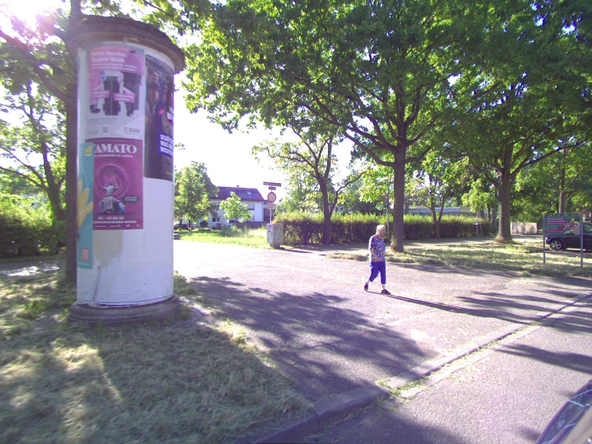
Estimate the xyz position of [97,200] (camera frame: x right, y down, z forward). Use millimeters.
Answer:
(-2690, -278, 4892)

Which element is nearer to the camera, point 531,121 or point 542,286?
point 542,286

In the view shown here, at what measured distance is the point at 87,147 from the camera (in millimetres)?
4934

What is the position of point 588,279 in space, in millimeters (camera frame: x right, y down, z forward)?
(7971, 1504, 10298)

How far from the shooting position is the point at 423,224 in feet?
101

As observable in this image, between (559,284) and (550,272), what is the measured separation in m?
1.85

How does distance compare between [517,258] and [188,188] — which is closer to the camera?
[517,258]

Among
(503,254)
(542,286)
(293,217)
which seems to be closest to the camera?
(542,286)

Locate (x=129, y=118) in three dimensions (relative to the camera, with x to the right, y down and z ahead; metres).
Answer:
(-2.29, -1.37, 4.97)

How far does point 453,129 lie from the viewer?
16.2m

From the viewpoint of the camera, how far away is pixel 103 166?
16.1 ft

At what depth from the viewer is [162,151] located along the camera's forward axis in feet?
17.3

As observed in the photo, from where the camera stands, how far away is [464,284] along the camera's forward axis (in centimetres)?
929

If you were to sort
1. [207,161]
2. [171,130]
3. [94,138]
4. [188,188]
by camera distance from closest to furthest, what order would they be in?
[94,138] → [171,130] → [188,188] → [207,161]

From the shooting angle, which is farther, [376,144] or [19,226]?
[376,144]

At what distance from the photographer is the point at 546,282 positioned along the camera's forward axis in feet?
32.3

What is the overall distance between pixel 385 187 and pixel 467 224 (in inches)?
577

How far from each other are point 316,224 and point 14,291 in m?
17.2

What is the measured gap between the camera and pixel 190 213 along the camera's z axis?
4080cm

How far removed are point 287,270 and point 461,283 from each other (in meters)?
4.68

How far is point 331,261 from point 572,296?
719 cm

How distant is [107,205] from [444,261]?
11354 mm

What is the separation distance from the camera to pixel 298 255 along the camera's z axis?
51.4 ft
